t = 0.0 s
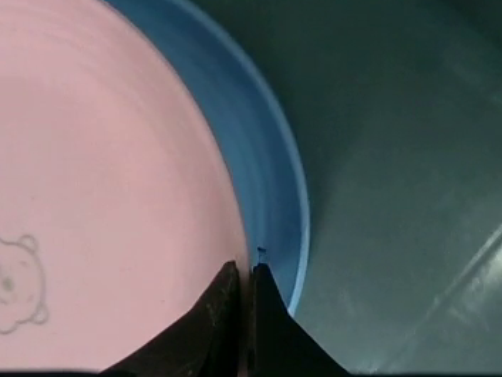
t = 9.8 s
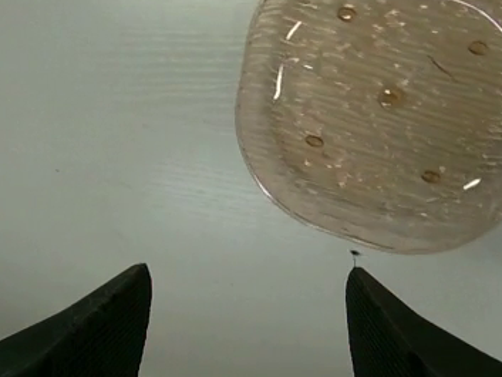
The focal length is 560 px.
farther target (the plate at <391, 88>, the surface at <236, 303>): the surface at <236, 303>
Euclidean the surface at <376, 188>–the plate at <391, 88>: 2.0 inches
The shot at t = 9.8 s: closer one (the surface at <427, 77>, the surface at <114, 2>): the surface at <427, 77>
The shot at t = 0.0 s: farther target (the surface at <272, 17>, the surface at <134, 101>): the surface at <272, 17>
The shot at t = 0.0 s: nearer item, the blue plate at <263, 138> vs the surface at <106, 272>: the surface at <106, 272>
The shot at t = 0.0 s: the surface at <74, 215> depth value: 7.2 inches
